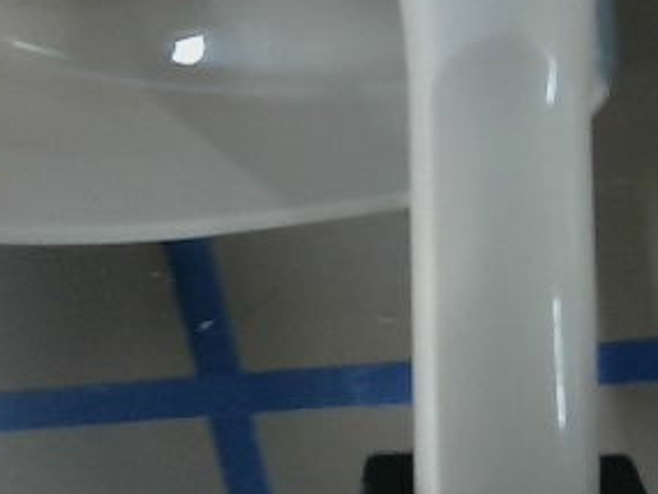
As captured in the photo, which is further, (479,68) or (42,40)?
(42,40)

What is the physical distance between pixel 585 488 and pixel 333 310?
0.336 ft

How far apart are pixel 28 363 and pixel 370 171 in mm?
99

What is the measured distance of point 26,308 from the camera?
0.775ft

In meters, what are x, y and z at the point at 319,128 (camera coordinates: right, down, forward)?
(-0.002, -0.020, 0.183)

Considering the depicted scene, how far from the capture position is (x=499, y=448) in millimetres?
122

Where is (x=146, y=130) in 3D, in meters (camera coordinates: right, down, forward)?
(-0.032, -0.021, 0.191)

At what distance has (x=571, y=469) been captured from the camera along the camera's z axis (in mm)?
122

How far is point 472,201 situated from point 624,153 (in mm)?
88

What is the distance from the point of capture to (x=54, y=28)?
0.185 meters

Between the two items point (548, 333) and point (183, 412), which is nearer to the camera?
point (548, 333)

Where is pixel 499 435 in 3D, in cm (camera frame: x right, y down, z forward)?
(1.9, 2.1, 12.2)

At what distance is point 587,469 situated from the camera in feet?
0.404

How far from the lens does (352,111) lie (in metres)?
0.181

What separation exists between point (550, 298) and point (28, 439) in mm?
165

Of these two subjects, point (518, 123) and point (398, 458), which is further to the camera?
point (398, 458)

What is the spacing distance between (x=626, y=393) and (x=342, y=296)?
61 mm

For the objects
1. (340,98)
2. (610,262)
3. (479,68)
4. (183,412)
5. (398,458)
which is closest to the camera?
(479,68)

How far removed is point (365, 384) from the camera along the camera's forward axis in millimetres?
226

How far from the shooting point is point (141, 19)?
0.594ft

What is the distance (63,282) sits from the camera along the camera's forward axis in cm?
23.1

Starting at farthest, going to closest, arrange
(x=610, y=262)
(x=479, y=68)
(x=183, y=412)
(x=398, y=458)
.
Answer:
(x=183, y=412) > (x=610, y=262) > (x=398, y=458) > (x=479, y=68)
